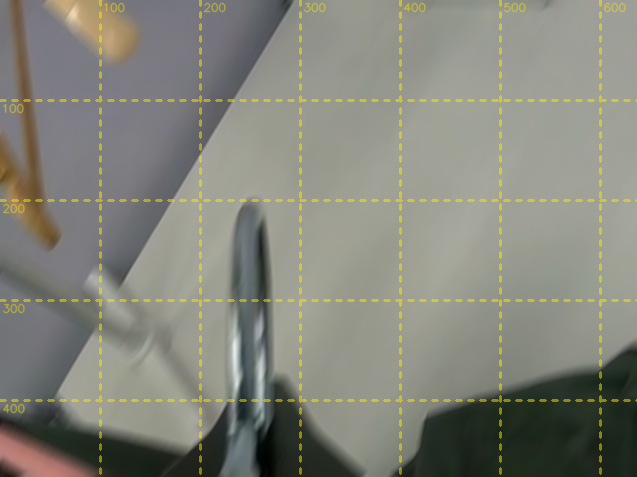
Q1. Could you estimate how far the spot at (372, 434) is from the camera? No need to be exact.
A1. 22 inches

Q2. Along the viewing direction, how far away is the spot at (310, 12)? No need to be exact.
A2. 38 inches

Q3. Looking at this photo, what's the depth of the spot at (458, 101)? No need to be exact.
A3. 28 inches

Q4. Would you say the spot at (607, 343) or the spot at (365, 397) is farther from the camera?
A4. the spot at (365, 397)

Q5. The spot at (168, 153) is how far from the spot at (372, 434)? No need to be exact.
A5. 22 inches

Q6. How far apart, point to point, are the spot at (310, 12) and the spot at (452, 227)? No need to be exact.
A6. 18 inches

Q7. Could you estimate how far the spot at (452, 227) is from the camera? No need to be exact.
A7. 25 inches

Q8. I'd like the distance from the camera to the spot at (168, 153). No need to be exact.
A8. 38 inches

